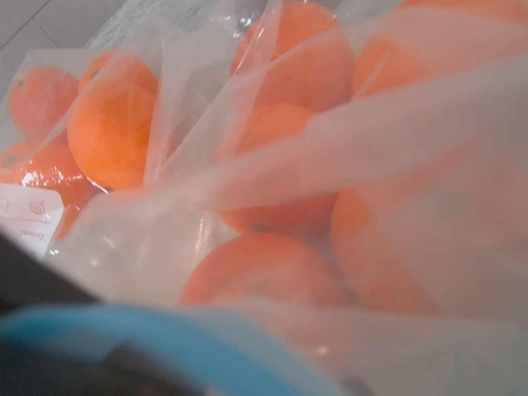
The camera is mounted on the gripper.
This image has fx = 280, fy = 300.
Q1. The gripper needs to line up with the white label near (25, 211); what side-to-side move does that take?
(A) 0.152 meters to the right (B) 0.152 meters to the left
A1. (B) 0.152 meters to the left

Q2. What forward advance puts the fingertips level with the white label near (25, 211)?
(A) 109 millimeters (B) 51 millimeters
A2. (A) 109 millimeters

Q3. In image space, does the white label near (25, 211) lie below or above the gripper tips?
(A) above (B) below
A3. (A) above

